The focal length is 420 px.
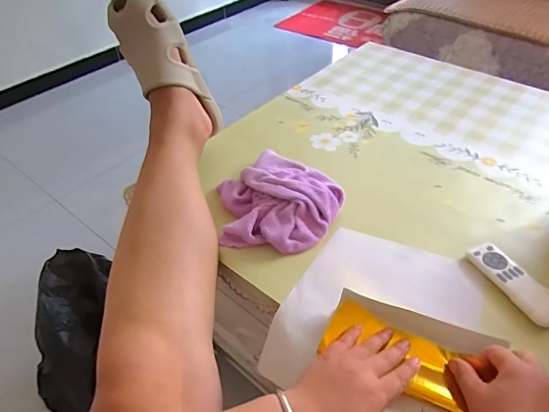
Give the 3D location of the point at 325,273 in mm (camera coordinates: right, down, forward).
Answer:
(68, 90, 557)

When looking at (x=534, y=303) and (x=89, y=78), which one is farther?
(x=89, y=78)

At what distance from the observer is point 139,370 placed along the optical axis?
43.6 cm

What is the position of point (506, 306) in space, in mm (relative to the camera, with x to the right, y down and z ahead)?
(282, 123, 505)

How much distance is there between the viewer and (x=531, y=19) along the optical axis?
137.9 cm

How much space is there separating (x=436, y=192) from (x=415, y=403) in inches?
13.94

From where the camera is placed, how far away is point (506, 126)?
2.611 feet

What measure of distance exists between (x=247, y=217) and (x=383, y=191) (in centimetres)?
23.5

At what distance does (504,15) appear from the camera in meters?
1.411

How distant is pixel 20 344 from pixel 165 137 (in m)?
1.070

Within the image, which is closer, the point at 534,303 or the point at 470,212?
the point at 534,303

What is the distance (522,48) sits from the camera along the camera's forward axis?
125.6 cm

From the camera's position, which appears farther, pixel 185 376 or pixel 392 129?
pixel 392 129

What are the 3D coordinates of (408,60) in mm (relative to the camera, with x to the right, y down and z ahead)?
(331, -360, 1026)

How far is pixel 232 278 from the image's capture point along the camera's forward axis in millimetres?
603

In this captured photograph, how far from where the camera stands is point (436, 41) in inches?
54.76

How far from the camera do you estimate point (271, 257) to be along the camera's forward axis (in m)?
0.595

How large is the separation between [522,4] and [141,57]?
4.819 feet

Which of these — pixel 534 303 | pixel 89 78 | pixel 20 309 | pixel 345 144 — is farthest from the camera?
pixel 89 78

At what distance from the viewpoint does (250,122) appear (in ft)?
2.684

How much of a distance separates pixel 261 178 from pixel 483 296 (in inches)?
13.42

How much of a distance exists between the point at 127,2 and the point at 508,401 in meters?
0.681

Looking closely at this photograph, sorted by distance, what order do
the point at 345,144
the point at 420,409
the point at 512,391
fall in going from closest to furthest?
the point at 512,391
the point at 420,409
the point at 345,144
